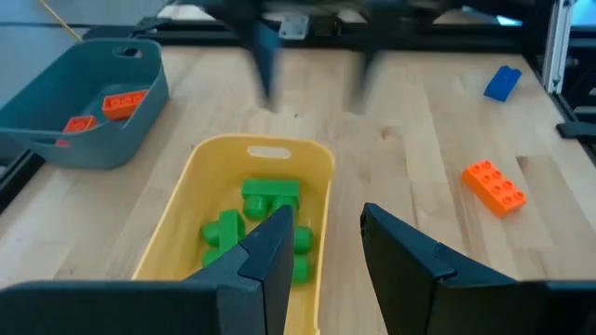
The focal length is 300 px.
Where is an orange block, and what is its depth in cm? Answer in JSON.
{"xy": [494, 187], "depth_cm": 34.0}
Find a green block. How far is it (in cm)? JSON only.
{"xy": [303, 233], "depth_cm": 30.0}
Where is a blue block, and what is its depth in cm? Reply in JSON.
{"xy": [501, 85], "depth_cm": 46.1}
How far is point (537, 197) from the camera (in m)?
0.355
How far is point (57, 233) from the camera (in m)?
0.343
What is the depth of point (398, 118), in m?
0.446
